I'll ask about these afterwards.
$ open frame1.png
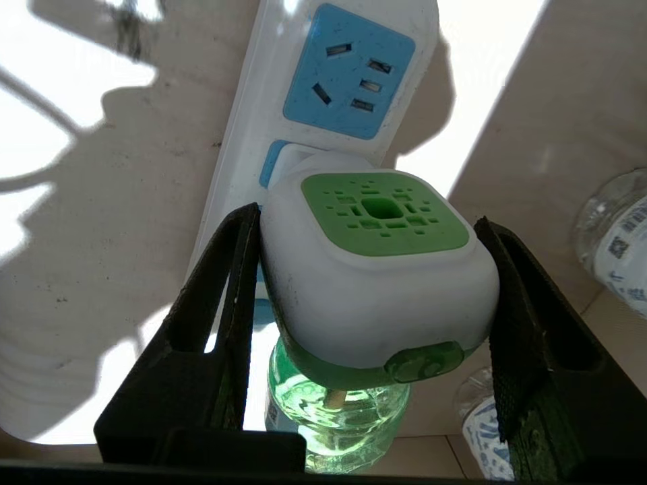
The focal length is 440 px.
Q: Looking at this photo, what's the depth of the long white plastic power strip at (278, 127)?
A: 14.4 centimetres
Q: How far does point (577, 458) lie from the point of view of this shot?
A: 6.4 centimetres
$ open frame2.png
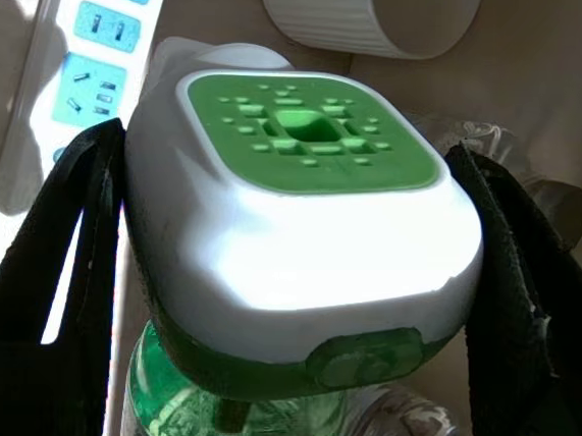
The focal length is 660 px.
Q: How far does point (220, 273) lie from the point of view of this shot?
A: 8.4 centimetres
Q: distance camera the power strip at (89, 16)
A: 30.5 centimetres
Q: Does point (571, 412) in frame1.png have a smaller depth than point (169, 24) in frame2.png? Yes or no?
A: Yes
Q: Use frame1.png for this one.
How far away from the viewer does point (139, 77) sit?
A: 16.0 centimetres
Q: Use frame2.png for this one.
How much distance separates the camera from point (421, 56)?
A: 36.4 centimetres
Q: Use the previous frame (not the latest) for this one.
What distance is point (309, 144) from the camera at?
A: 14.7 centimetres
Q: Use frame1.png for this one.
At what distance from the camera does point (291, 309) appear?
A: 9.2 centimetres
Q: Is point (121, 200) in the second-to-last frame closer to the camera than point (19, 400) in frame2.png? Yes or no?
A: No
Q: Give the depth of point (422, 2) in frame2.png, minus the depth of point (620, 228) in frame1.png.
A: 15.7 centimetres
